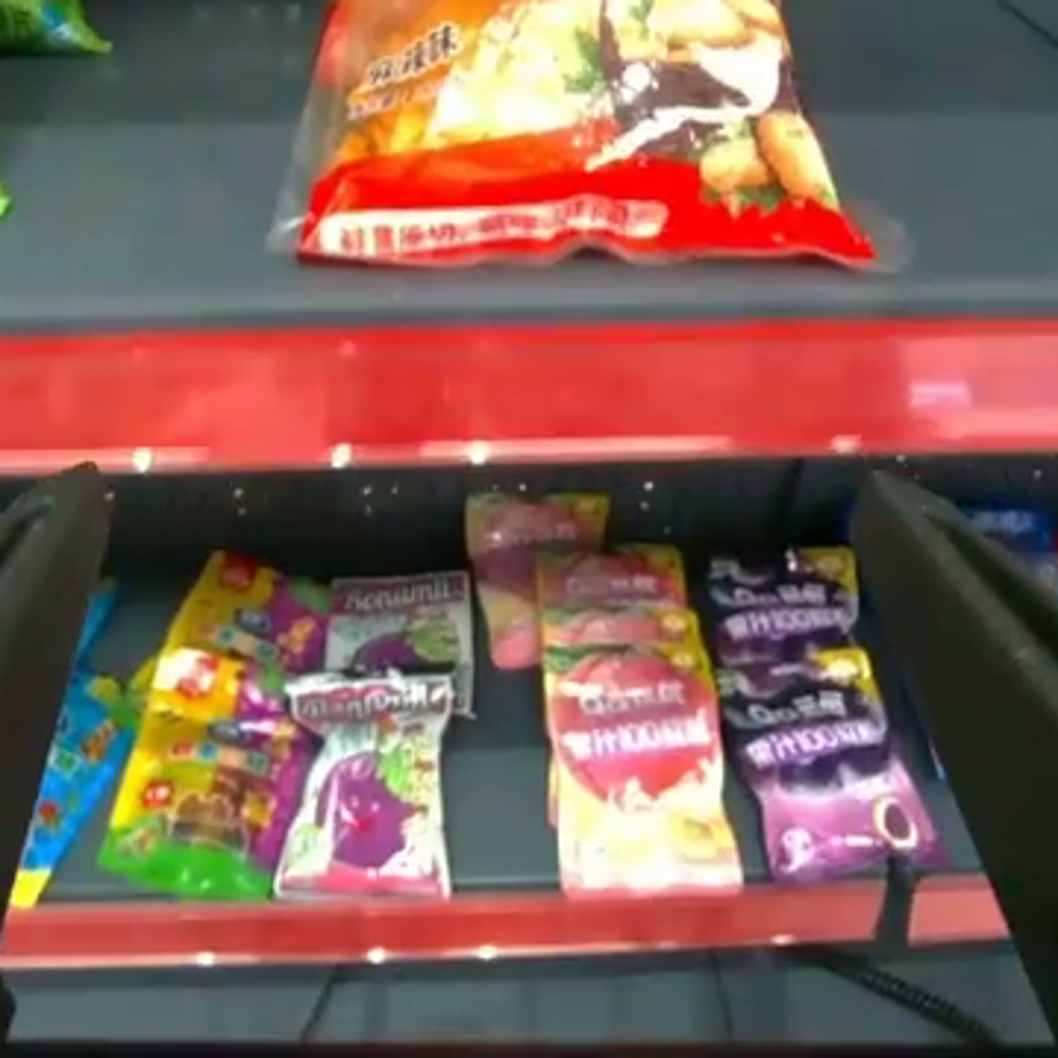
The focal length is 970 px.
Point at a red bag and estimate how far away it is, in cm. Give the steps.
Pixel: (577, 133)
Edge pixels: (310, 131), (816, 135)
Size in the image = sqrt((816 - 310)**2 + (135 - 131)**2) = 506 px
Physical size ~ 15.5 cm
Distance from the camera = focal length * physical size / size in the image = 970 * 15.5 / 506 = 29.7 cm
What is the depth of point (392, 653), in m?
0.689
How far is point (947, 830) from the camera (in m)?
0.607
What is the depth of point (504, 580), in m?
0.738
